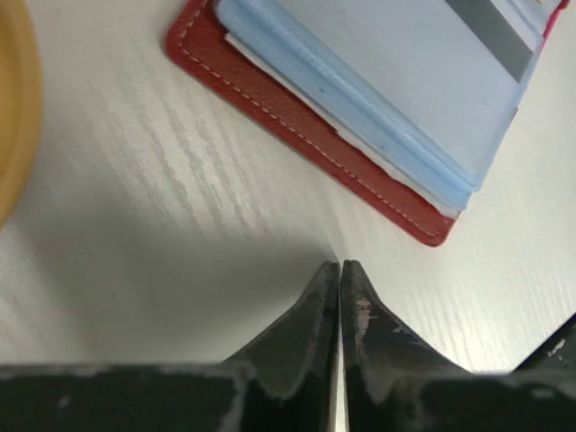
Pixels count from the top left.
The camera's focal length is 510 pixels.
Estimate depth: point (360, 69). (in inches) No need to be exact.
~5 inches
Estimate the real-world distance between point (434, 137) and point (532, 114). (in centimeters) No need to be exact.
~6 centimeters
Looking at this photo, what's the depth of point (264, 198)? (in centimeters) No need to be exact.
~14 centimeters
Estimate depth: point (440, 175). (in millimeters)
~150 millimeters
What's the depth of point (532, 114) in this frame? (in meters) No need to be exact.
~0.18 meters
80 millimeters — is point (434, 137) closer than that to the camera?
no
